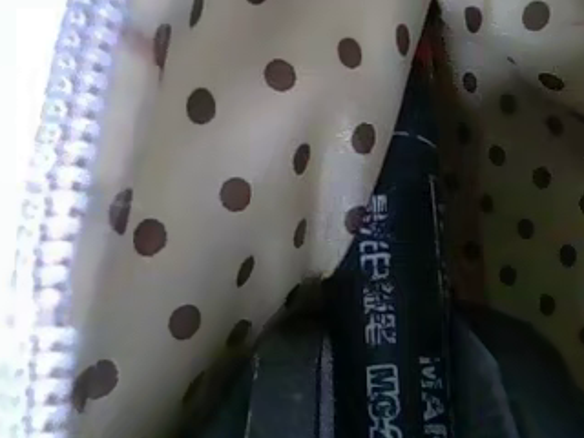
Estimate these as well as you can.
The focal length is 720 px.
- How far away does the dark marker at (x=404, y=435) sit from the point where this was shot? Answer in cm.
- Approx. 8.0 centimeters.
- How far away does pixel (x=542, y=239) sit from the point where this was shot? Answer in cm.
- Approx. 10.3 centimeters.
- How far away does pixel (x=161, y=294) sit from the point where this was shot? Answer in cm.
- Approx. 7.2 centimeters.
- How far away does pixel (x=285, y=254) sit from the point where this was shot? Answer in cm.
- Approx. 8.7 centimeters.
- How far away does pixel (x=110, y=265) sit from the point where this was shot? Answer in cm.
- Approx. 6.4 centimeters.
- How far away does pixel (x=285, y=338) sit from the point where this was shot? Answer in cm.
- Approx. 8.1 centimeters.
